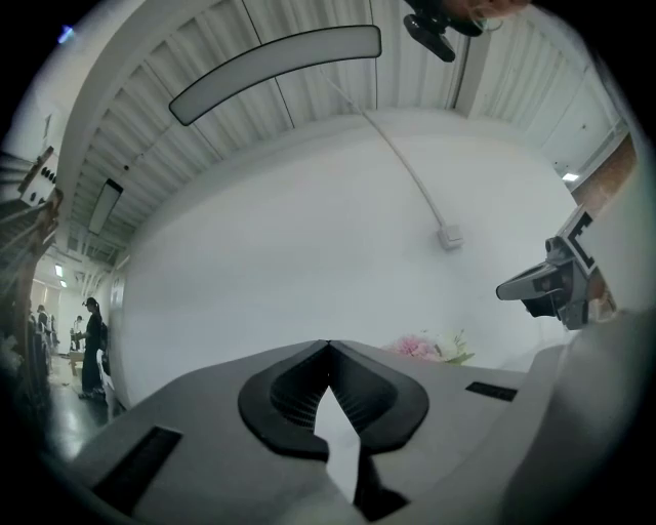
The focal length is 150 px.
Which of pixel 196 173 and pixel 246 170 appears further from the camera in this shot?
pixel 196 173

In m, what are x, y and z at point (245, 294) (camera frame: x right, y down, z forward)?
(-0.383, 0.151, 0.661)

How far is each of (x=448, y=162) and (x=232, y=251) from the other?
1.31m

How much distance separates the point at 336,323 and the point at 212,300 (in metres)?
0.65

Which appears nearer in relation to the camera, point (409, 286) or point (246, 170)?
point (409, 286)

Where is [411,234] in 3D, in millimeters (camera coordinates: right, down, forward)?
(344, -116, 589)

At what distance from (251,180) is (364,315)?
1.04 m

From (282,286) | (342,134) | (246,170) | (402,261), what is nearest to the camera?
(402,261)

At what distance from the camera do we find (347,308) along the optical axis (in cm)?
55.7

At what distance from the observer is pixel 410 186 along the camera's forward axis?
65.6cm

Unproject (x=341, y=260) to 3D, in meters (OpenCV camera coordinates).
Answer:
(0.055, -0.005, 0.617)

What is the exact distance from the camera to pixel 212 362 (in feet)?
1.94

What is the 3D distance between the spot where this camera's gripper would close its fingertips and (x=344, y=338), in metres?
0.48

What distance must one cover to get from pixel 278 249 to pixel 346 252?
0.31 meters

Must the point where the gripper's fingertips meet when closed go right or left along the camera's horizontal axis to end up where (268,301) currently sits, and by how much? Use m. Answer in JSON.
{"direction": "left", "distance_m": 0.265}

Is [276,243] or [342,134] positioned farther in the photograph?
[342,134]

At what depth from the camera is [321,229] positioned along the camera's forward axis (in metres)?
0.68

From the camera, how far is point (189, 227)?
92.9 centimetres

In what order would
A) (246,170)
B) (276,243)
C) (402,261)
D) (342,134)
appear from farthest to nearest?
(246,170)
(342,134)
(276,243)
(402,261)

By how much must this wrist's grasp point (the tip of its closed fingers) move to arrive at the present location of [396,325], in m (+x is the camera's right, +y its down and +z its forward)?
(0.234, 0.173, 0.393)

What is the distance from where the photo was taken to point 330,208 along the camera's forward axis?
70.2 centimetres

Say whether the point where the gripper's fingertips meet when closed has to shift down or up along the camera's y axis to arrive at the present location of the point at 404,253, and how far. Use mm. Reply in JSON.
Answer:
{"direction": "up", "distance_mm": 87}

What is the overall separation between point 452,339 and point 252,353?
2.314 ft

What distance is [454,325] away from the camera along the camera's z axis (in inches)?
17.80

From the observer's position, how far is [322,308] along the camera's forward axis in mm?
576

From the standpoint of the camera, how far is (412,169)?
2.244 ft

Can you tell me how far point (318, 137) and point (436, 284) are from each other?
1.14 m
